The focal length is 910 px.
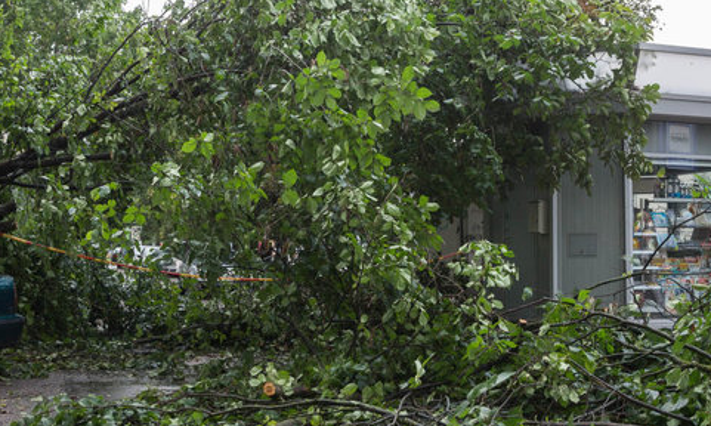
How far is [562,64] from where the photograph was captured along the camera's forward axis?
385 inches

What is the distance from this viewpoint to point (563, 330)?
645cm

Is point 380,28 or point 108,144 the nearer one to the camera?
point 380,28

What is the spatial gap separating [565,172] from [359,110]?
175 inches

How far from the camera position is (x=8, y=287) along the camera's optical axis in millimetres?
10117

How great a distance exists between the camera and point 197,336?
11.2 metres

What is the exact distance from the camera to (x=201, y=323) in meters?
10.8

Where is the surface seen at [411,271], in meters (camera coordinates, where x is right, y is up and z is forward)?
(0.43, -0.44, 7.00)

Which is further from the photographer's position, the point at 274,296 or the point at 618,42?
the point at 618,42

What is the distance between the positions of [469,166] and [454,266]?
10.1 feet

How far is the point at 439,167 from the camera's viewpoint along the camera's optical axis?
1023 cm

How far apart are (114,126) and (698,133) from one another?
6893 millimetres

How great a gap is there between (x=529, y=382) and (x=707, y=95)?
6.02 metres

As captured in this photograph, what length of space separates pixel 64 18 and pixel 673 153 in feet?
67.1

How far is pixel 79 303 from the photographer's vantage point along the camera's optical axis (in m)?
12.8

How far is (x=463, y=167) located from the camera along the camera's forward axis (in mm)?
10214

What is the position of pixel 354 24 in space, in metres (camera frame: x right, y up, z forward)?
(-0.01, 1.71, 8.15)

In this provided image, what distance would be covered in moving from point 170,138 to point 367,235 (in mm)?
3000

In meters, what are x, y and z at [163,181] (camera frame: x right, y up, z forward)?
(-1.51, 0.26, 7.31)

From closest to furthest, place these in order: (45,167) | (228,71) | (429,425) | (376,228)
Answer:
1. (429,425)
2. (376,228)
3. (228,71)
4. (45,167)

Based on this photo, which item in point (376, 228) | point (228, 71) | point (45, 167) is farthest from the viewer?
point (45, 167)

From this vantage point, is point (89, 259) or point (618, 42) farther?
point (89, 259)

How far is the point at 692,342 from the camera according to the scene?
6.30 meters
